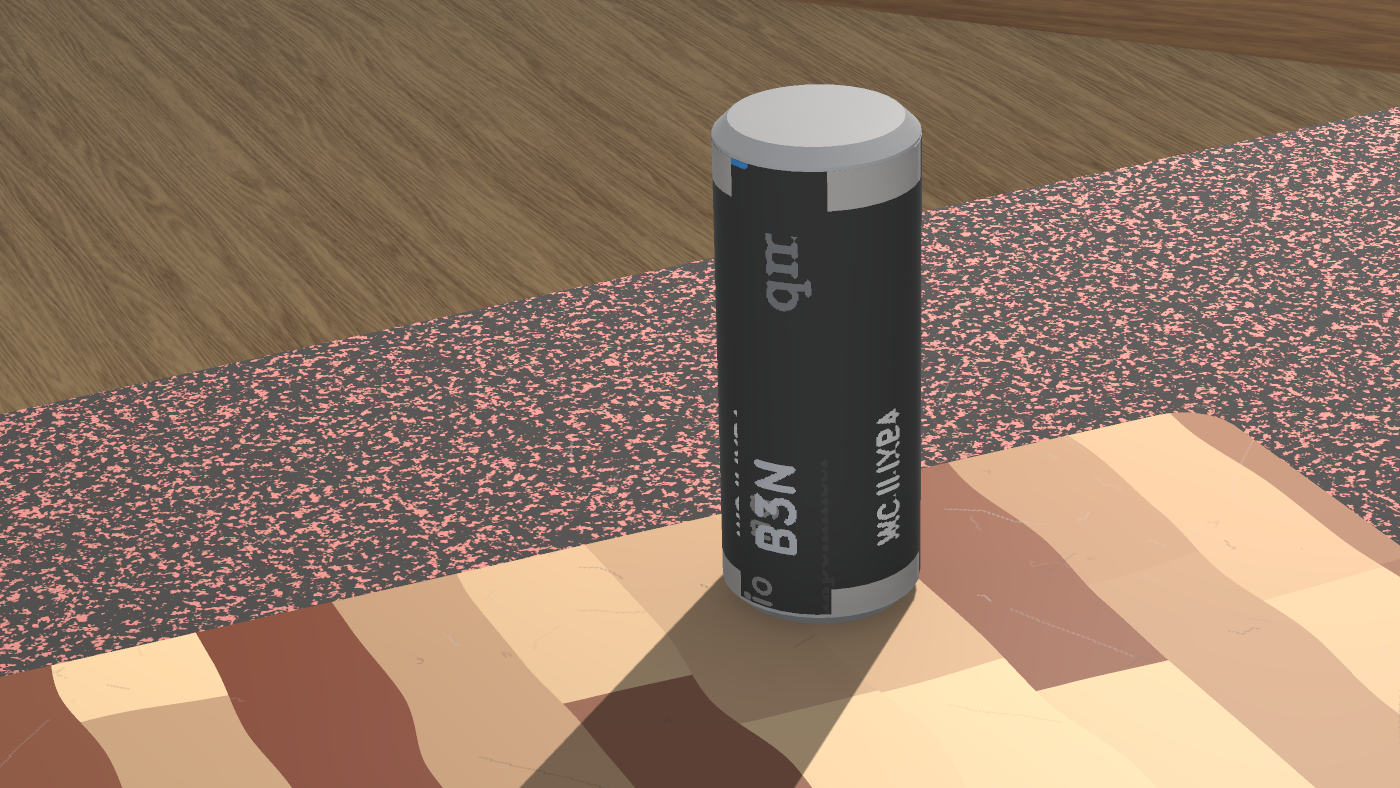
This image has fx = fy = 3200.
At what distance from the camera does the can at (819,349) appear in m? Leave out the unit.

0.80

Does the camera see the spot at pixel (662,107) from a shorter distance than the spot at pixel (899,148)? Answer yes or no.

no

The spot at pixel (37,271) nearer to the lens than the spot at pixel (911,176)? Answer yes or no.

no

Please tell me the depth of the spot at pixel (920,23) as seen from the camera. Give it in m. Leave out the unit.

4.17

The spot at pixel (244,183) farther than the spot at pixel (776,311) by in m? Leave out the unit.

2.92

Find the real distance, not the image one, between the spot at pixel (920,23) and the can at (819,349). Give it in m. Leave out the unit.

3.41

